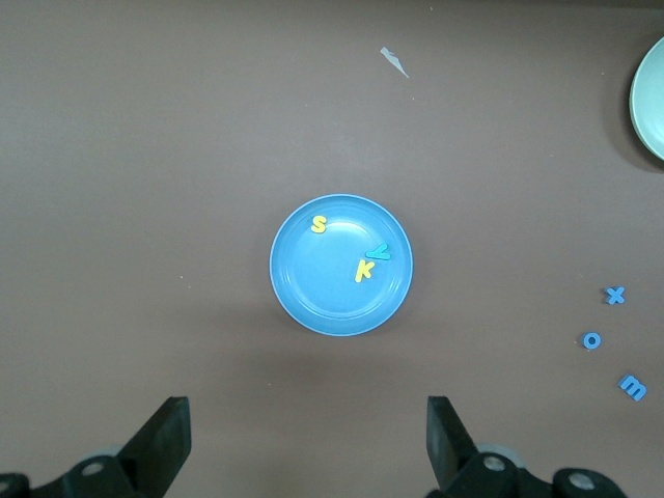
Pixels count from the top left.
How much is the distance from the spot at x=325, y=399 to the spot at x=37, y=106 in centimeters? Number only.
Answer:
58.6
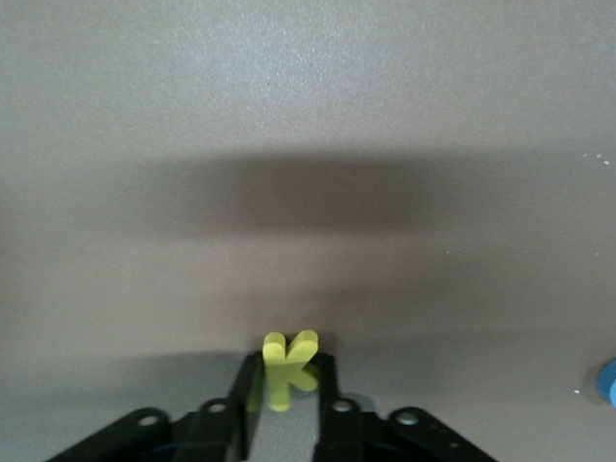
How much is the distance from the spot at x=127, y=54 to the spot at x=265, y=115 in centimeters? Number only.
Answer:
4.9
